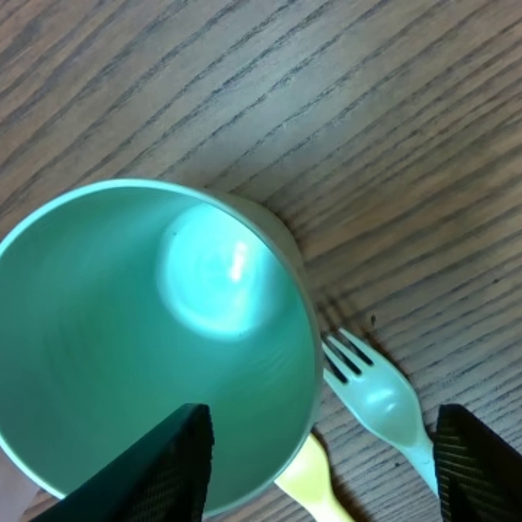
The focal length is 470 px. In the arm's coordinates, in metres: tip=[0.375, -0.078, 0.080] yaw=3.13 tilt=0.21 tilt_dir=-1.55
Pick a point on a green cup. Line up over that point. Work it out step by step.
Green cup: at (142, 316)
Going straight down, the gripper lands at: (317, 299)
Gap right in the picture ≈ -0.059 m
Gap up in the picture ≈ 0.000 m
Picture right, in the arm's axes = (cos(yaw), sin(yaw)) = (cos(3.13), sin(3.13)) = (-1.000, 0.012)
Picture up, in the arm's axes = (-sin(yaw), cos(yaw)) = (-0.012, -1.000)
Move = gap right × picture right + gap up × picture up = -0.059 × (-1.000, 0.012) + 0.000 × (-0.012, -1.000) = (0.059, -0.001) m
New position = tip + move = (0.375, -0.078) + (0.059, -0.001) = (0.434, -0.079) m
Distance to move = √(0.059² + (-0.001)²) = 0.059 m
Lined up to begin with (within 0.02 m)? 0.059 ≥ 0.02, so no
